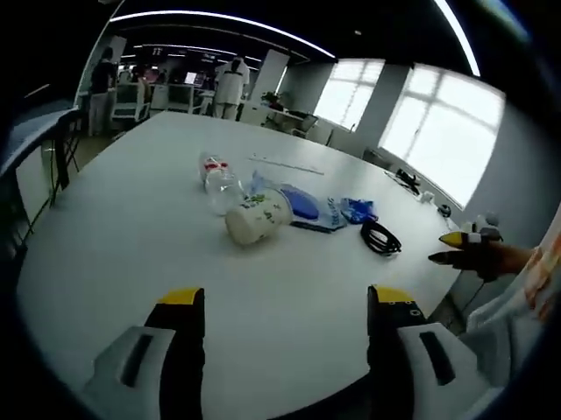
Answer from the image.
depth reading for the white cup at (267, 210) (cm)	25.3
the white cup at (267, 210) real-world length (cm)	9.9
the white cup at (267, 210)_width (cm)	5.7
